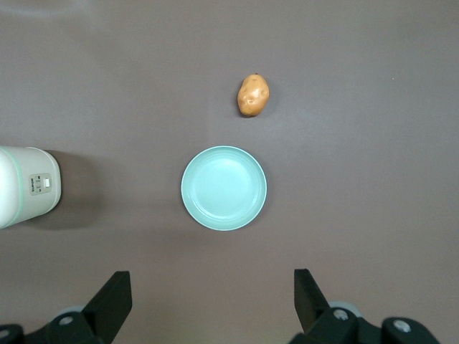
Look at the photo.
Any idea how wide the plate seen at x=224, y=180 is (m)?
~0.196 m

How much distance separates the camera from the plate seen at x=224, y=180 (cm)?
~65.4 cm

